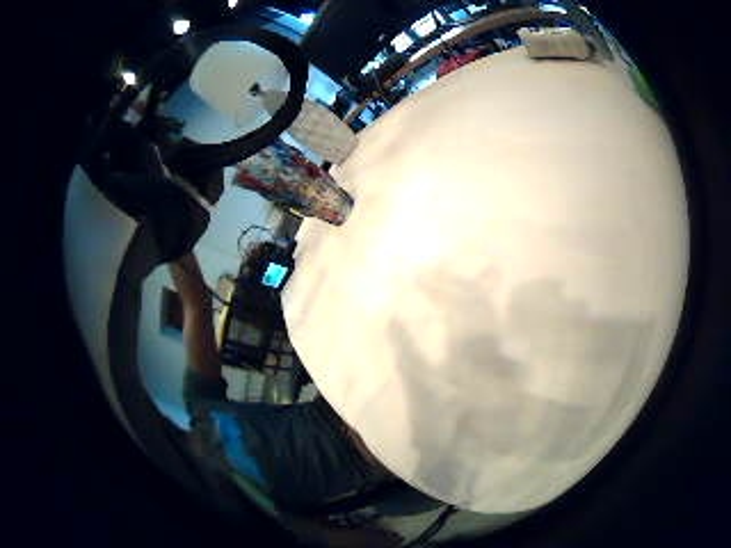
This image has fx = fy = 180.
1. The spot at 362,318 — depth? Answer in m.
About 0.172 m
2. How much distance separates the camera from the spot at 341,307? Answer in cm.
About 21.1 cm
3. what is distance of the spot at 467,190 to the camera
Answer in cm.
About 13.2 cm
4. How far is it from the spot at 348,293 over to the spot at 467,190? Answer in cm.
About 17.0 cm
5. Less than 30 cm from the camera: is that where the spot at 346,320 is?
Yes
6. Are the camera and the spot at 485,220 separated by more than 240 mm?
No
